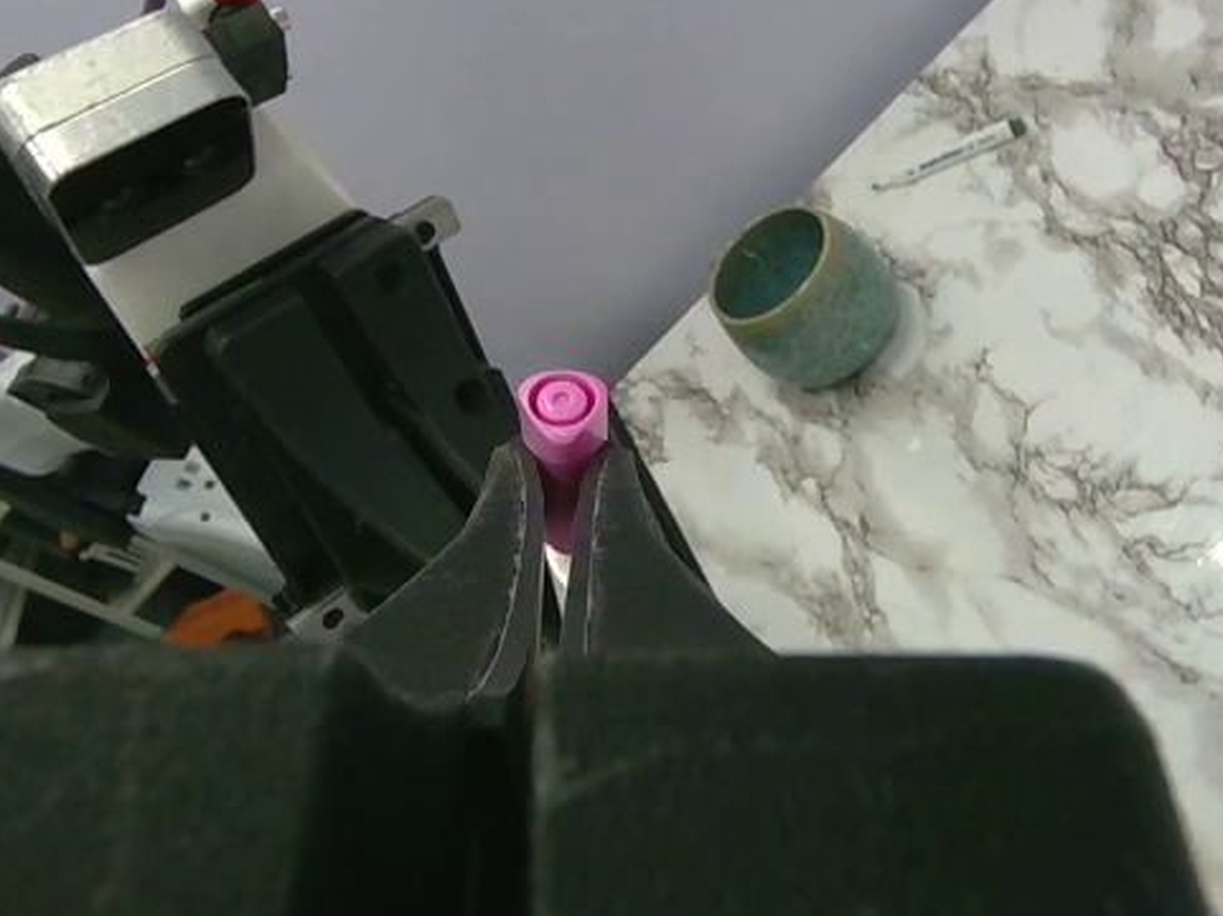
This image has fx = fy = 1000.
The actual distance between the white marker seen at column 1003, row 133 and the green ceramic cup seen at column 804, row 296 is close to 0.20 metres.
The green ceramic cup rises 0.09 metres from the work surface.
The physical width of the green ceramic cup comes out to 0.12 metres.
